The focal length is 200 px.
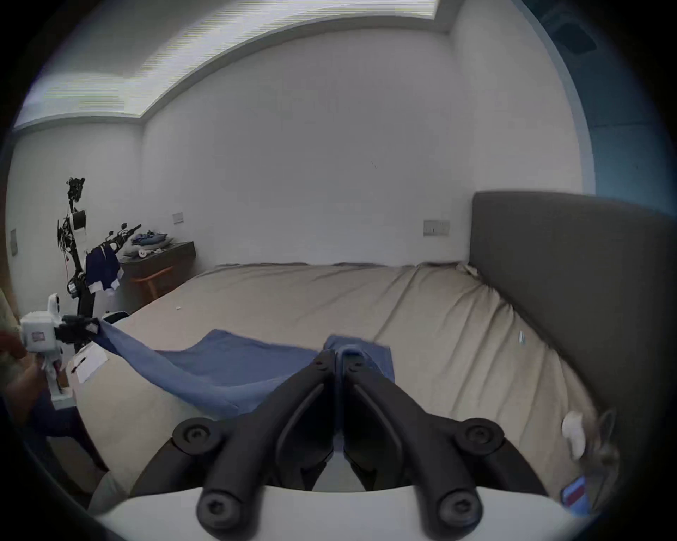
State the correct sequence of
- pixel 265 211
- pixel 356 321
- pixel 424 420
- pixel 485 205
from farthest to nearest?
pixel 265 211, pixel 485 205, pixel 356 321, pixel 424 420

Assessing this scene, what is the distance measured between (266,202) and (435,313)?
1.27m

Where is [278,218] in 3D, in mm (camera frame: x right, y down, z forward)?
(-421, -373, 1346)

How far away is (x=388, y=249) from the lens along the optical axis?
4.241 ft

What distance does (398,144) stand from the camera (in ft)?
3.44

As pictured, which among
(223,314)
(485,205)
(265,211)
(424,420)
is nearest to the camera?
(424,420)

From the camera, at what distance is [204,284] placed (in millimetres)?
1148

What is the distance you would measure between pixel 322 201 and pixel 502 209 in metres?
1.05

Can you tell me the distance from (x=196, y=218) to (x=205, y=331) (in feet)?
4.27

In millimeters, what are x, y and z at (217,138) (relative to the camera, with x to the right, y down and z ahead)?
(-975, -1068, 1198)

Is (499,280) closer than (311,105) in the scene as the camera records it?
Yes

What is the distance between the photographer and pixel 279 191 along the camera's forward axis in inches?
50.41

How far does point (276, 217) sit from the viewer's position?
1.35m

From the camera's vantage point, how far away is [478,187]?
1.02 metres

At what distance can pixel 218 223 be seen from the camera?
4.731ft

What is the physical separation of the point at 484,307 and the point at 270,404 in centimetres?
89.7

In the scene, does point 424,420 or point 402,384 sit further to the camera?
point 402,384

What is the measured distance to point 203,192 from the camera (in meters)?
1.37

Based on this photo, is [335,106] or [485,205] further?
[335,106]

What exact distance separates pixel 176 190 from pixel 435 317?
88.60 inches

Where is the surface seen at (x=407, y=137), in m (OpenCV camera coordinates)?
(0.425, -0.829, 1.018)

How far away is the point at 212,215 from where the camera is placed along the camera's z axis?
4.686ft

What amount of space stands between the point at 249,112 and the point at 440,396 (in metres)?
1.88
